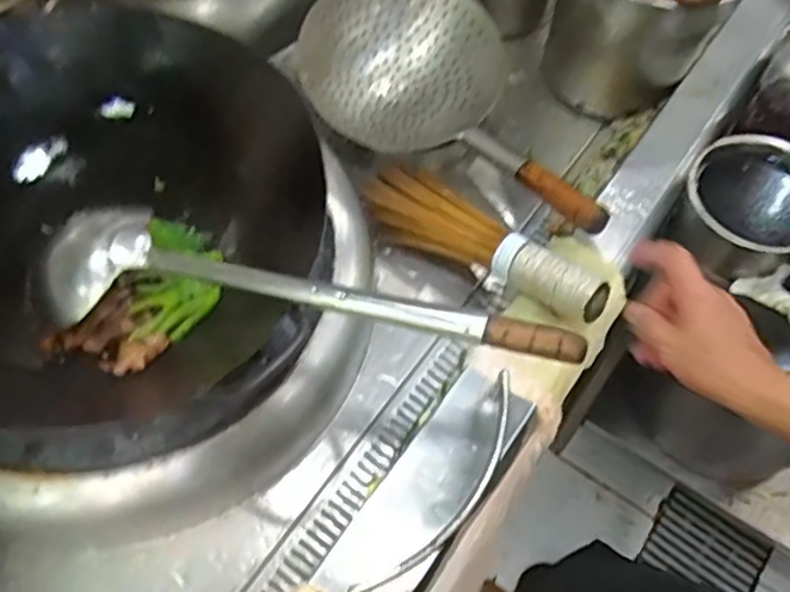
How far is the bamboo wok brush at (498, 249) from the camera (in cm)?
78.3
